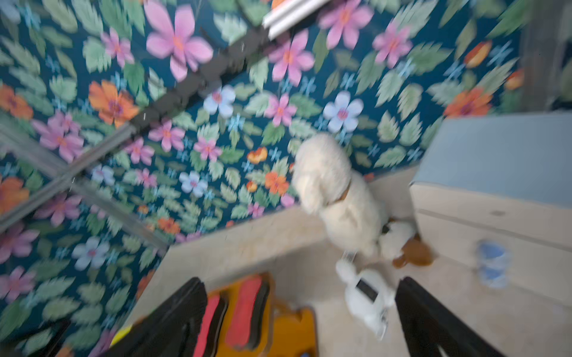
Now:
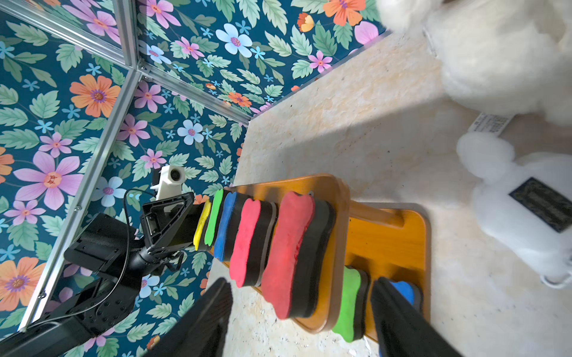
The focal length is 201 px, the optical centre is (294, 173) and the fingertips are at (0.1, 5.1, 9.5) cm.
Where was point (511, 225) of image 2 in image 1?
[358, 303]
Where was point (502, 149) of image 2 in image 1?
[351, 267]
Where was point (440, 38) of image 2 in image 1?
[323, 217]
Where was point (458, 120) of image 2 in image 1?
[335, 254]
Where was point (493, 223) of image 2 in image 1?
[352, 304]
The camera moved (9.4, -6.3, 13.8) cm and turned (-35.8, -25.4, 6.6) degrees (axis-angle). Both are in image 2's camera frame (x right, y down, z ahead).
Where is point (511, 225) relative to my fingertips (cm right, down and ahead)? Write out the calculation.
Same point in image 1: (358, 303)
Lens distortion: small, but non-square pixels can throw off triangulation
Estimated depth ≈ 14.2 cm
Right of the camera ≈ 15.4 cm
Down from the camera ≈ 3.5 cm
From the fingertips = (right, down, depth) - fingertips = (15.4, 3.5, 14.2) - (0.1, 5.1, 9.5) = (15.3, -1.6, 4.7) cm
Between the fingers? no
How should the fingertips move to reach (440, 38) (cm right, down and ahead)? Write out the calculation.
Same point in image 1: (323, 217)
Lens distortion: small, but non-square pixels can throw off triangulation
Estimated depth ≈ 17.0 cm
Right of the camera ≈ 12.4 cm
Down from the camera ≈ -10.7 cm
From the fingertips = (right, down, depth) - fingertips = (12.4, -10.7, 17.0) - (0.1, 5.1, 9.5) = (12.3, -15.8, 7.5) cm
Between the fingers? no
